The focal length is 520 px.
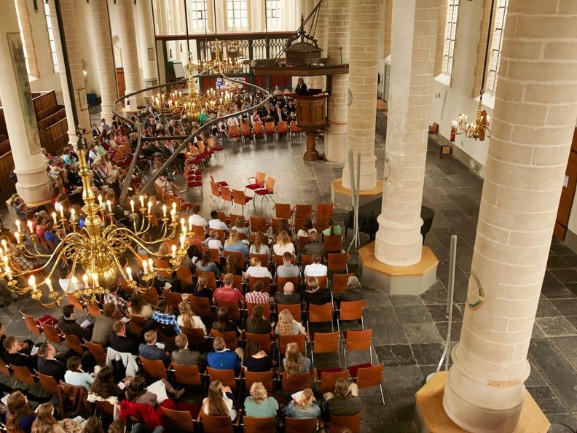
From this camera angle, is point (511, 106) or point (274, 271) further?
point (274, 271)

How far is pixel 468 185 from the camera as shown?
49.0 feet

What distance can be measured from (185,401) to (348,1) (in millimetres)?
12459

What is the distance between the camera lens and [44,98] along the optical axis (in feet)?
63.5

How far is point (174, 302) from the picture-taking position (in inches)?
332

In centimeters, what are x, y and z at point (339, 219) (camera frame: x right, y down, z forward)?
(124, 8, 1281)

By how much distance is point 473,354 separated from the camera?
571cm

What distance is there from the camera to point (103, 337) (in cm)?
720

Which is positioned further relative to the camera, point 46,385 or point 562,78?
point 46,385

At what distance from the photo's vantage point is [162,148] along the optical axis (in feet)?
54.0

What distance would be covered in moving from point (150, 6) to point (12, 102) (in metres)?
16.4

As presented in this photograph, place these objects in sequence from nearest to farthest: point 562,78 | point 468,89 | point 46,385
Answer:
point 562,78, point 46,385, point 468,89

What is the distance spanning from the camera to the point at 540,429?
19.5 ft

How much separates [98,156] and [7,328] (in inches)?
270

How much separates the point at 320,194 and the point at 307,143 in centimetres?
348

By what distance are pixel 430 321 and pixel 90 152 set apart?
34.4 ft

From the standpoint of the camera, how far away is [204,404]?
19.6 feet

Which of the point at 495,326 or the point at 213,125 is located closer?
the point at 495,326

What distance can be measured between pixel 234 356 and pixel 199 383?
0.65 meters

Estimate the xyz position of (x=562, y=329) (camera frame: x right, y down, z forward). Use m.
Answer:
(4.46, 1.83, 8.56)

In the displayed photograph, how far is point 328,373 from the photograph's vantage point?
252 inches

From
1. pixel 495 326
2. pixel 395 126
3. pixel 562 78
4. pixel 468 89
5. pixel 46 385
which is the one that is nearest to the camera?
pixel 562 78

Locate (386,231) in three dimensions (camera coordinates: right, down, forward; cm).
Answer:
(182, 28, 967)
